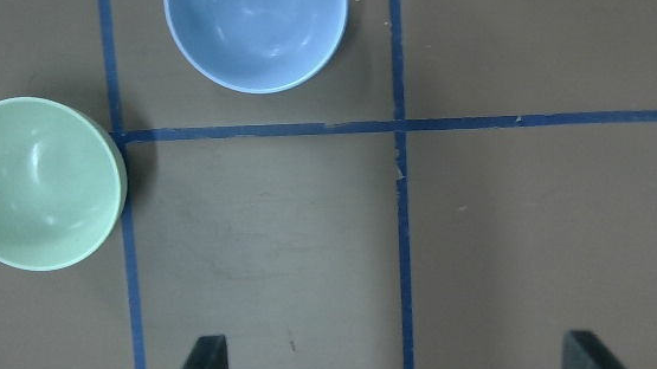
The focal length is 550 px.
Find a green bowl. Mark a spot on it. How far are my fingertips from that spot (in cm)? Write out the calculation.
Where the fingertips would meet: pixel (391, 345), depth ≈ 16.0 cm
Green bowl: pixel (46, 179), depth ≈ 46.7 cm
Ahead = object depth - fingertip depth = 46.7 - 16.0 = 30.7 cm
Right of the fingertips ≈ -26.9 cm
Down from the fingertips ≈ -3.2 cm
Total distance = √(ahead² + right² + down²) = √(30.7² + (-26.9)² + (-3.2)²) = 40.9 cm
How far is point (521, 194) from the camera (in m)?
0.476
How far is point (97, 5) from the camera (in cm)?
45.8
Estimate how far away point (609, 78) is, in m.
0.465
